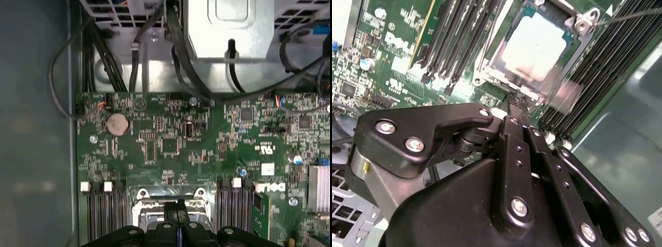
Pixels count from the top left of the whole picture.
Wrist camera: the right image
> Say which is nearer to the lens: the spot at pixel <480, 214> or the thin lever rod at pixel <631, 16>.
the spot at pixel <480, 214>
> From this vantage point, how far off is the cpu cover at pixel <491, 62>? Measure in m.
0.175 m
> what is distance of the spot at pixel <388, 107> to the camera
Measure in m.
0.198 m
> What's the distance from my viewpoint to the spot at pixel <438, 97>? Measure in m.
0.195 m
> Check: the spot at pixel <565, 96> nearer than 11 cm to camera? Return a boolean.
false
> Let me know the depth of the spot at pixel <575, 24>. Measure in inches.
6.3 in
